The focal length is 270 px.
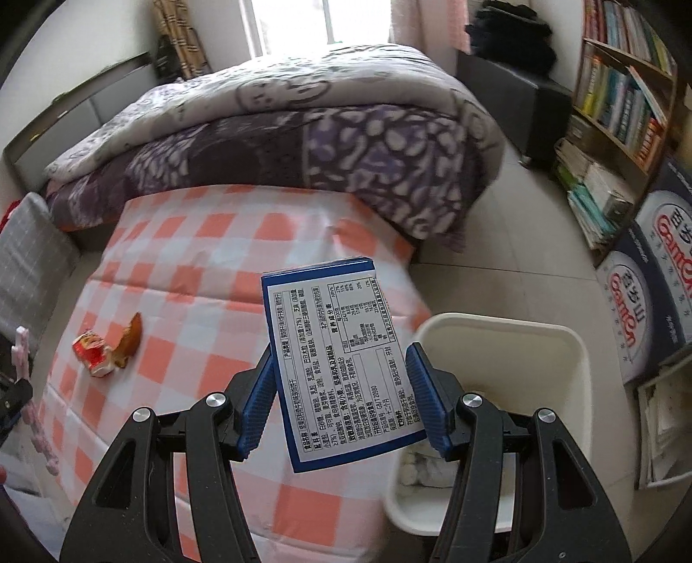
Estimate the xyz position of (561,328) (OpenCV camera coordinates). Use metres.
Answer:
(0.251, 0.052, 0.232)

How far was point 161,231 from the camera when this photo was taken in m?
0.40

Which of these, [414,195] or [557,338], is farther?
[414,195]

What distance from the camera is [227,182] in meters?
0.46

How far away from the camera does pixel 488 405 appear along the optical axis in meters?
0.07

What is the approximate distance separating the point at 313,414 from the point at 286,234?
0.30 m

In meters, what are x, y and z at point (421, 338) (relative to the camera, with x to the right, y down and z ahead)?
(0.074, 0.054, 0.254)

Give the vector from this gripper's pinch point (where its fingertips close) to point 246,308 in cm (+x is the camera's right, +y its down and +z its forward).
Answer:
(-11.6, -0.7, 16.4)

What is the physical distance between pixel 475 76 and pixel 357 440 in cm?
193.8

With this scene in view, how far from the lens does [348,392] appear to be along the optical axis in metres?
0.10

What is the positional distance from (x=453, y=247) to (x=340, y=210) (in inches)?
8.69

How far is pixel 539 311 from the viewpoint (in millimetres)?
525

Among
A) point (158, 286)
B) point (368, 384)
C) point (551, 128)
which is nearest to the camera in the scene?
point (368, 384)

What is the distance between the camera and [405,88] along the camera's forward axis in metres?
0.37

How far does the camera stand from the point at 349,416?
0.09 m

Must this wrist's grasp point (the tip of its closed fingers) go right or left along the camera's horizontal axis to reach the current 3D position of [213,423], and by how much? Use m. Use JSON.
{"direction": "left", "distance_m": 0.039}

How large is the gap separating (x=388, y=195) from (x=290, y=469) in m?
0.40

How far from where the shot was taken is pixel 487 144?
0.42m

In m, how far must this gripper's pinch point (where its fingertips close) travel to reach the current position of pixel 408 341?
0.14

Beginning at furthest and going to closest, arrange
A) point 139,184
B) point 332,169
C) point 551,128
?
point 551,128 > point 139,184 > point 332,169

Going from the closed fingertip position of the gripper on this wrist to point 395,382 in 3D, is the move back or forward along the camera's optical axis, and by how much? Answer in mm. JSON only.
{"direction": "back", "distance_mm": 28}

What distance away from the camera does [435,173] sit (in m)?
0.38

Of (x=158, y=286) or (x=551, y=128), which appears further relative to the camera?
(x=551, y=128)

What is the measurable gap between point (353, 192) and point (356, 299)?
1.184 ft

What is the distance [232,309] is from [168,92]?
193.4cm

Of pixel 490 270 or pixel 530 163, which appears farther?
pixel 530 163

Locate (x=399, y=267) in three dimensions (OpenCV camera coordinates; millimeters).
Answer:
(71, -21, 348)
